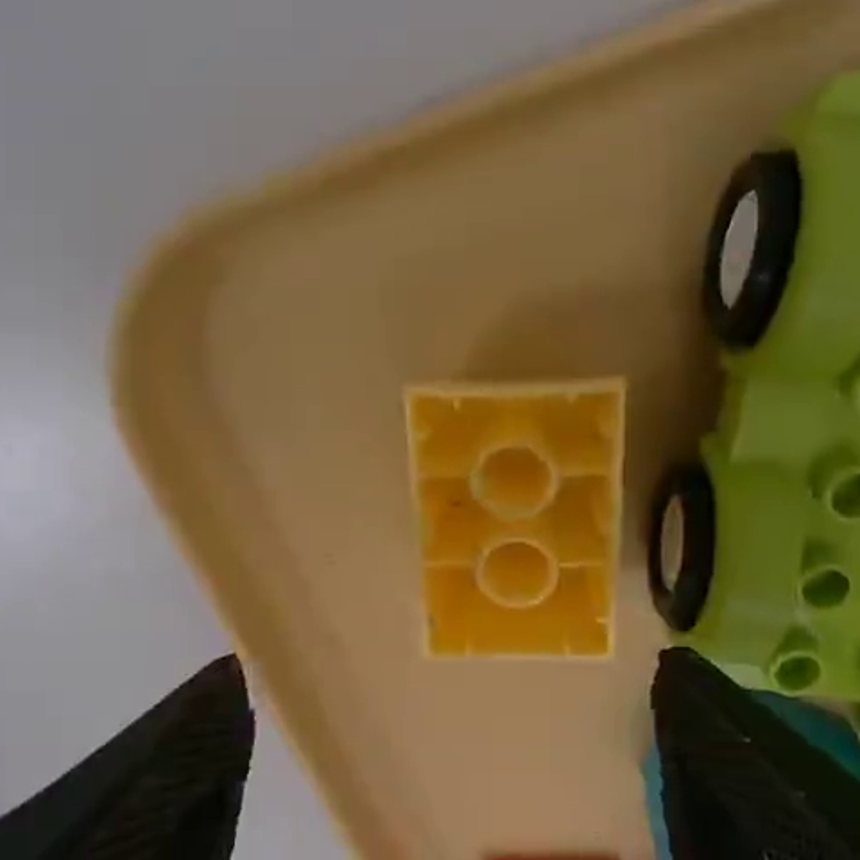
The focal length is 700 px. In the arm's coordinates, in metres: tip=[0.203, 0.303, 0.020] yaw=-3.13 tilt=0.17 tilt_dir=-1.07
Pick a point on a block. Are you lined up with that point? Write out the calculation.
Block: pixel (516, 461)
Spot straight below the gripper: (464, 608)
Gap right in the image ~ 0.008 m
Gap up in the image ~ 0.026 m
Image right, in the arm's axes = (cos(yaw), sin(yaw)) = (cos(-3.13), sin(-3.13)) = (-1.000, -0.012)
Image up, in the arm's axes = (-sin(yaw), cos(yaw)) = (0.012, -1.000)
Move = gap right * image right + gap up * image up = 0.008 * (-1.000, -0.012) + 0.026 * (0.012, -1.000) = (-0.008, -0.026) m
Target = tip + move = (0.203, 0.303) + (-0.008, -0.026) = (0.195, 0.277) m
Distance to move = sqrt((-0.008)**2 + (-0.026)**2) = 0.027 m
Lined up (within 0.02 m)? 0.027 >= 0.02, so no
